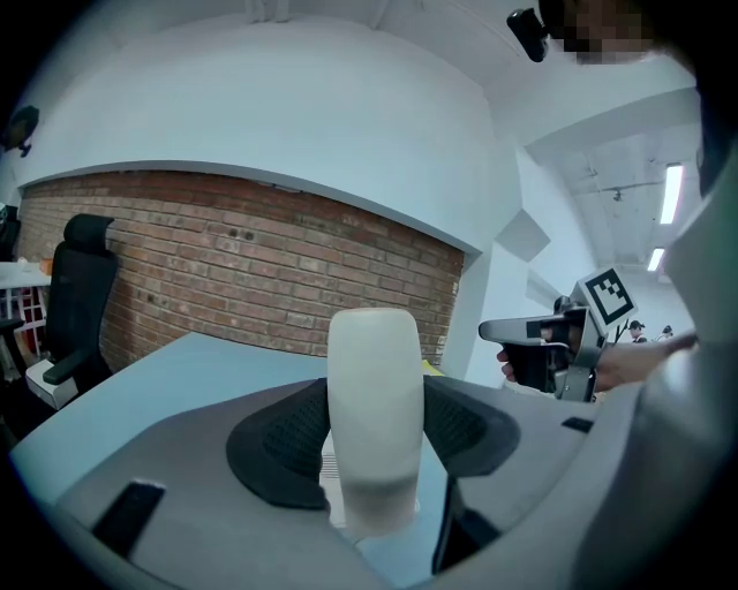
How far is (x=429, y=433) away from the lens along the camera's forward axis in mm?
73

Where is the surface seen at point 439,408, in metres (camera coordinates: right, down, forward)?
(0.031, 0.052, 0.067)

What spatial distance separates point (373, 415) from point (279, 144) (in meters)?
0.801

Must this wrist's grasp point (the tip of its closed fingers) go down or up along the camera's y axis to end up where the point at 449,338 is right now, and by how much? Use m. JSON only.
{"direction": "down", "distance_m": 0.202}

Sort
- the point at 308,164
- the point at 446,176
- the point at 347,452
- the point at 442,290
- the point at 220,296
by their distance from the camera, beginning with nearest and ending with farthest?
the point at 347,452
the point at 308,164
the point at 220,296
the point at 446,176
the point at 442,290

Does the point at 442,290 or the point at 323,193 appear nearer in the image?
the point at 323,193

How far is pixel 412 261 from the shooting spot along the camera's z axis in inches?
32.73

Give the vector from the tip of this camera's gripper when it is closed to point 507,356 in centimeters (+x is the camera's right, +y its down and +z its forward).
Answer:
(17.0, 2.9, 7.5)

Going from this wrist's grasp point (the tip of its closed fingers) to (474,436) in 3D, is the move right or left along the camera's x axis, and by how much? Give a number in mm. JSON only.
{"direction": "right", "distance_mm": 27}

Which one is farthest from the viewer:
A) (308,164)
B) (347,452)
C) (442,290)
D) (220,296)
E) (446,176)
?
(442,290)

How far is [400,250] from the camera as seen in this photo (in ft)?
2.650

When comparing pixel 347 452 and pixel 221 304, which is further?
pixel 221 304

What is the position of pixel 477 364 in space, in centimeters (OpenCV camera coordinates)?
(54.8, 36.6, 77.4)

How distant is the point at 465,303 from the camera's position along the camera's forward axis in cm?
86.7

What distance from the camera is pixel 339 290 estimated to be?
732mm

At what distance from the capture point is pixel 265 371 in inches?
19.39

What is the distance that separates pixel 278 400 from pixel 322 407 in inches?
1.13

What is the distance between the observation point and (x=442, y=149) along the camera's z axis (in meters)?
0.689

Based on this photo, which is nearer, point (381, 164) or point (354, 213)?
point (381, 164)

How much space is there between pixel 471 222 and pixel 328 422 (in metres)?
0.967

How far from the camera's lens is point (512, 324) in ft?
0.548

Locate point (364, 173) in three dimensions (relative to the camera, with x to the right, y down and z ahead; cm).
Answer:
(-2.3, -45.9, 58.7)

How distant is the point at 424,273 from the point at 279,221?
0.710m

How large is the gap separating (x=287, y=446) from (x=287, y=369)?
60.3 cm

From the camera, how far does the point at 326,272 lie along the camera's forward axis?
0.709 metres

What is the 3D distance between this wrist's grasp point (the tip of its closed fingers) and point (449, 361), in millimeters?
932
